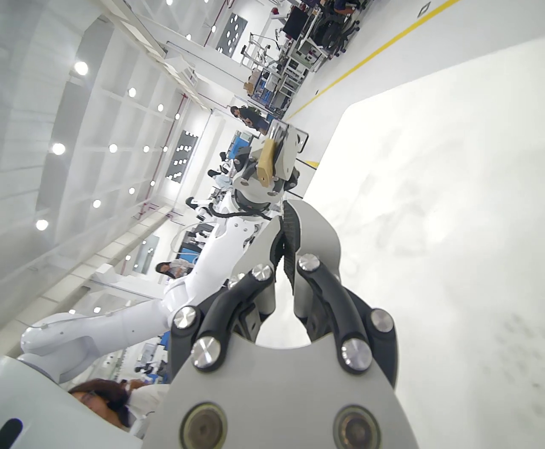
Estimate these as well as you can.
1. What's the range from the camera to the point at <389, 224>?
Roughly 29.6 cm.
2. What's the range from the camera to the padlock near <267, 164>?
Roughly 19.9 cm.
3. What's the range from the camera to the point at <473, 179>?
Roughly 20.8 cm.
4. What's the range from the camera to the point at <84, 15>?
Roughly 257.0 cm.
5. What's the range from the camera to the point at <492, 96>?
Roughly 21.2 cm.
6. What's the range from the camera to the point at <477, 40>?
Roughly 105.1 cm.
